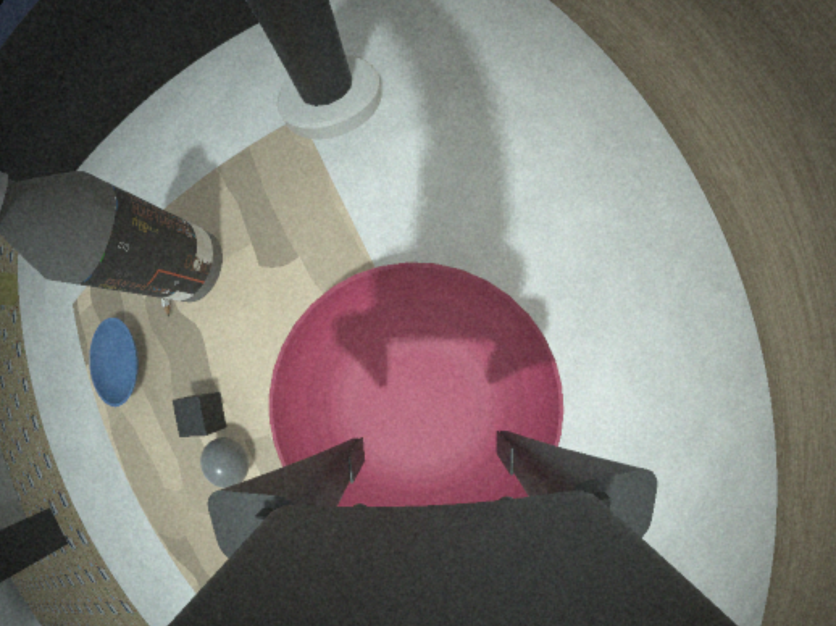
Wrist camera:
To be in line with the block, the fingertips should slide 17.0 cm to the left.
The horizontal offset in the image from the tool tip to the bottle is 17.2 cm to the left.
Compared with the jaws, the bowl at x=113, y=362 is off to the left.
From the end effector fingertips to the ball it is 15.6 cm.
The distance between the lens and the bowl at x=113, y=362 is 24.3 cm.
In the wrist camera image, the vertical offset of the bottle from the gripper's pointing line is 11.0 cm up.
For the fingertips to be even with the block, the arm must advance 5.0 cm.
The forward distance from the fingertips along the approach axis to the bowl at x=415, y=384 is 7.4 cm.
